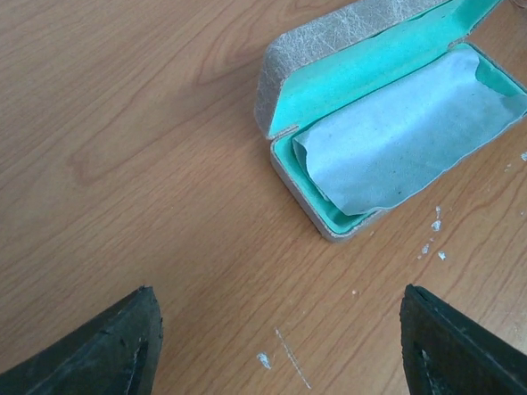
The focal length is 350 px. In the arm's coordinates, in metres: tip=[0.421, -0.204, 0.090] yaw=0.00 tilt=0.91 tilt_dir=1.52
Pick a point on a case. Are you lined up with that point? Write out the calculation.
Case: at (444, 2)
Going straight down, the gripper lands at: (269, 331)
Offset right in the picture ~ 0.074 m
Offset up in the picture ~ 0.128 m
Picture right, in the arm's axes = (cos(yaw), sin(yaw)) = (cos(0.00), sin(0.00)) = (1.000, 0.000)
Picture up, in the arm's axes = (-sin(yaw), cos(yaw)) = (0.000, 1.000)
Move = offset right * picture right + offset up * picture up = 0.074 * (1.000, 0.000) + 0.128 * (0.000, 1.000) = (0.074, 0.128) m
Goal = tip + move = (0.421, -0.204) + (0.074, 0.128) = (0.495, -0.076) m
Distance to move = sqrt(0.074**2 + 0.128**2) = 0.148 m
Lined up (within 0.02 m)? 0.148 >= 0.02, so no
